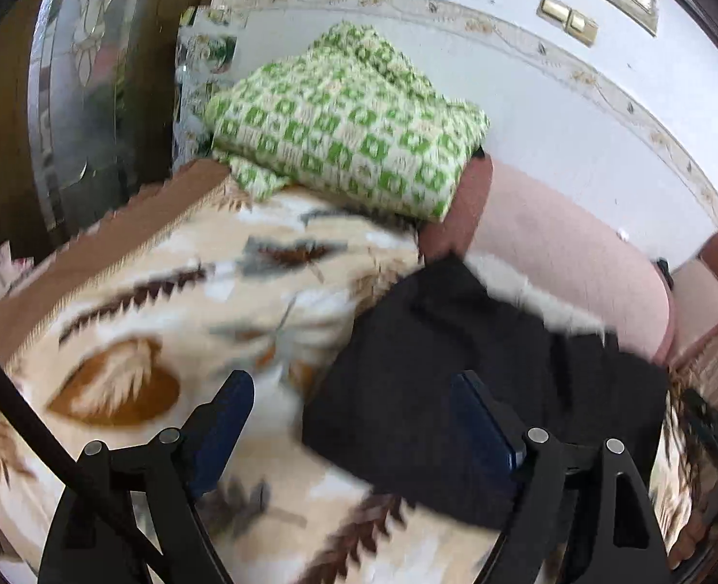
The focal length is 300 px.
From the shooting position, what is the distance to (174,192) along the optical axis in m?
0.460

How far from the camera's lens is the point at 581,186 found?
61.8 centimetres

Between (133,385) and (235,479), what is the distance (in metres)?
0.126

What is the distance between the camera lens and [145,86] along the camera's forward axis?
53.8 centimetres

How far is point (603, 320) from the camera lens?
0.490 meters

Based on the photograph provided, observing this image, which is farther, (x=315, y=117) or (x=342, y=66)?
(x=342, y=66)

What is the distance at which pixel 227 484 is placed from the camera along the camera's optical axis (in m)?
0.190

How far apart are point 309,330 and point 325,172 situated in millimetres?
277

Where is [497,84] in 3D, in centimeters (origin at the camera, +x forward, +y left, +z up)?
(56.0, -35.6, 52.6)

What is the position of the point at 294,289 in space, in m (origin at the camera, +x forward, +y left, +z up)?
(0.389, 0.086, 0.003)

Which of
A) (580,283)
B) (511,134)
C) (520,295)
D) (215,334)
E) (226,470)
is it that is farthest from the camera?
(511,134)

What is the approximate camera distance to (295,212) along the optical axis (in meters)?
0.507

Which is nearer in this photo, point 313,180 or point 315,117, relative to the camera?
point 315,117

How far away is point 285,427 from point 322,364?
0.288 feet

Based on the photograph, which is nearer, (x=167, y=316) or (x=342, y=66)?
(x=167, y=316)

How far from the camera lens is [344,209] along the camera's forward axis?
1.790ft

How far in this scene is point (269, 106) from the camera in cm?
44.9

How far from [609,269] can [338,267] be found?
0.585 metres

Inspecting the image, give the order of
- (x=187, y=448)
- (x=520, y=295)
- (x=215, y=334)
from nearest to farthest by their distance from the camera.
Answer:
(x=187, y=448), (x=215, y=334), (x=520, y=295)

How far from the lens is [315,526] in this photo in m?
0.190

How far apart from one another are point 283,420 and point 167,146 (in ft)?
3.081

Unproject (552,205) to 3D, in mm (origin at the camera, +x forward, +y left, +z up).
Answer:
(524, -420, 187)

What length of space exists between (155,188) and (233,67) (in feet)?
1.566
